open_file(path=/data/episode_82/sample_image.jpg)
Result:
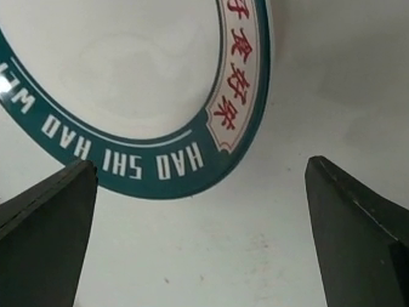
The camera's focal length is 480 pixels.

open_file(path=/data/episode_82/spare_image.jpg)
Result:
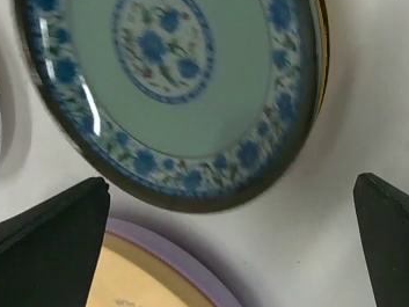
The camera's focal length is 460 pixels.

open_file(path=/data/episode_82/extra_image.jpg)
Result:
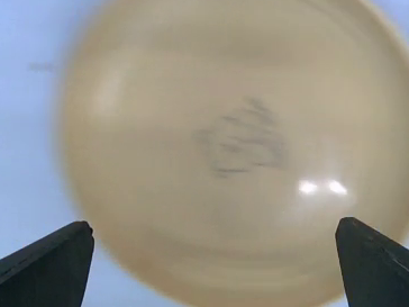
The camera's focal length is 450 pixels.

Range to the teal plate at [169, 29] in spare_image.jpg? 19.0 centimetres
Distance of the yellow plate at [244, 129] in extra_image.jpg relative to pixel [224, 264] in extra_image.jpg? 8.7 centimetres
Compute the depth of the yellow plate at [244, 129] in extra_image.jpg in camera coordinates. 25.6 centimetres
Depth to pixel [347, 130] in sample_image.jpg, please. 16.8 centimetres
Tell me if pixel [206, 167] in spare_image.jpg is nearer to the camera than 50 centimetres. yes
